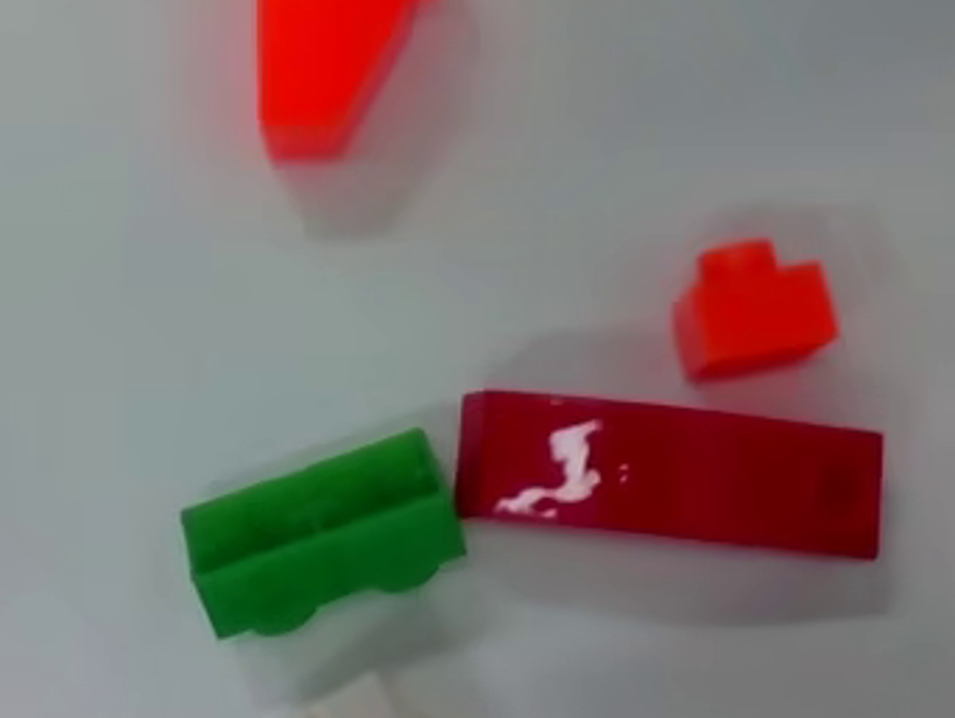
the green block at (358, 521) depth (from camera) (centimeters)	19.2
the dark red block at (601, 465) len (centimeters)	4.8
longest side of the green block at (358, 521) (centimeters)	3.0
